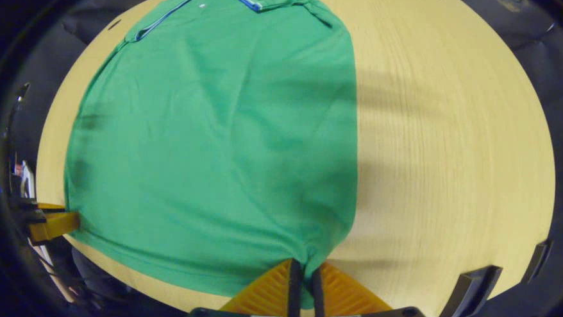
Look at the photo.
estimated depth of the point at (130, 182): 6.1 inches
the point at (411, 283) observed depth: 4.1 inches
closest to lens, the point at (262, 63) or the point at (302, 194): the point at (302, 194)
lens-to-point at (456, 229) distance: 4.3 inches
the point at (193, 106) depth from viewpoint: 6.1 inches
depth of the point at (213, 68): 6.3 inches
